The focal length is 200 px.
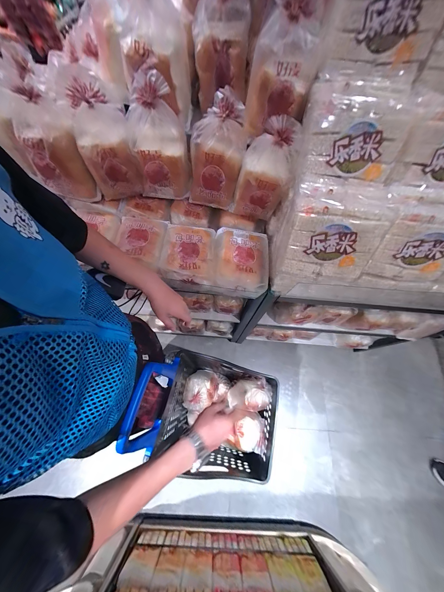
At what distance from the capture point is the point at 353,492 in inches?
43.30

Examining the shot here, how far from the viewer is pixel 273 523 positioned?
100.9cm

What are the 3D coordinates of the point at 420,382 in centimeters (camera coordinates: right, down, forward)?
(140.4, 61.0, 141.4)

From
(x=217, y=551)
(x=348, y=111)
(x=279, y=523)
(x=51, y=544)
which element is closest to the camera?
(x=51, y=544)

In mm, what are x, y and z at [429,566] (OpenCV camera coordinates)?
(1046, 1359, 1008)

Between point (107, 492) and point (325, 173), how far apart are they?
0.751m

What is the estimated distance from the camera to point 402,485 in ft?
3.764

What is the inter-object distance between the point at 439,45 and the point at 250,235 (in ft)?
1.844

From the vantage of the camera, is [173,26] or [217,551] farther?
[217,551]

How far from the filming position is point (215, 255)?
0.596 meters

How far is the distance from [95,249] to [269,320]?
77.5 centimetres

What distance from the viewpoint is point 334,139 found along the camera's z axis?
440 millimetres

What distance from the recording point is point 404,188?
48.2 cm

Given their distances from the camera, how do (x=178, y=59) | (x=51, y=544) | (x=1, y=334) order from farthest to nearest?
1. (x=178, y=59)
2. (x=51, y=544)
3. (x=1, y=334)

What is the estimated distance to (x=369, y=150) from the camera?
0.460 meters

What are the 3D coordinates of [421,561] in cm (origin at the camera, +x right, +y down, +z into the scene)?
(101.4, 134.7, 101.8)

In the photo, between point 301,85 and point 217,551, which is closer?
point 301,85

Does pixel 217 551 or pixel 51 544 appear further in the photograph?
pixel 217 551

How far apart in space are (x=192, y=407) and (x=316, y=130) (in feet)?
3.282

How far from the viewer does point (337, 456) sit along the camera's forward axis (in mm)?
1168

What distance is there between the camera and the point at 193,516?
1.024 m

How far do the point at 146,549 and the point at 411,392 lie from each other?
1.744 metres

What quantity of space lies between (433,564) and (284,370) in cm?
111.3
